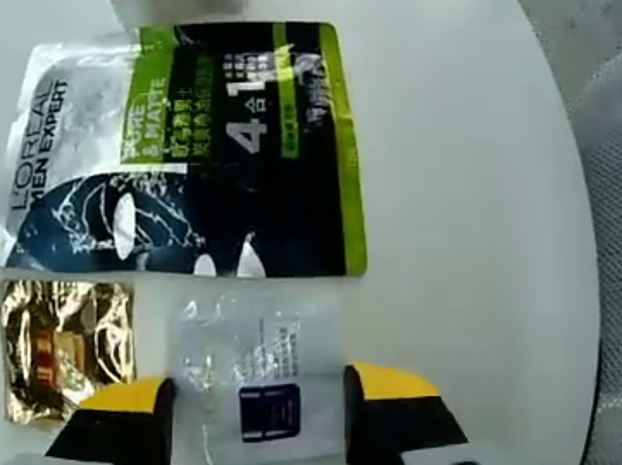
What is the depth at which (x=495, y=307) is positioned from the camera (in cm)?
14.9

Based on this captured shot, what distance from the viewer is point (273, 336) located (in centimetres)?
13.1

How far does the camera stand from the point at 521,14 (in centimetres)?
20.1

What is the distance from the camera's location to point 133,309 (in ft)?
0.404

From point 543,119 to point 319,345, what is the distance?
179mm

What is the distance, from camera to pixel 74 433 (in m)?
0.061

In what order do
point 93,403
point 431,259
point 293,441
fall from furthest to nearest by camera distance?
point 431,259
point 293,441
point 93,403

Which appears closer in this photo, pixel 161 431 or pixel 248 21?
pixel 161 431

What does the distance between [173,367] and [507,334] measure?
0.471ft

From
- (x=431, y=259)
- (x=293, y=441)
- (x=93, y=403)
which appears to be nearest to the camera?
(x=93, y=403)

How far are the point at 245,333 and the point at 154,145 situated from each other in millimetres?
82

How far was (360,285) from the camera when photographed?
0.140 meters

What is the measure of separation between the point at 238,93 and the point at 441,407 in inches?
5.34

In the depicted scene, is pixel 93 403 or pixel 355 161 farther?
pixel 355 161

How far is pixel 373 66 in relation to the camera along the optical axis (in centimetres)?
16.3

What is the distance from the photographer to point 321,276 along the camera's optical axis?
0.452 feet

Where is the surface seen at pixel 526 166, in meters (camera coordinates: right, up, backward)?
(0.116, 0.031, -0.168)

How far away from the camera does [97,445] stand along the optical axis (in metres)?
0.060

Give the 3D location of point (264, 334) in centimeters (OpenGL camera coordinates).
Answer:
(-1.6, -3.8, -13.0)

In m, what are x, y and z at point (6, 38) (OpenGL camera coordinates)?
(-0.174, 0.113, -0.135)

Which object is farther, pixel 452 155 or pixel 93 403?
pixel 452 155

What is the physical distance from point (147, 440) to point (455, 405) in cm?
12.4

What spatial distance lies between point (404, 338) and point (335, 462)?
5.6 cm
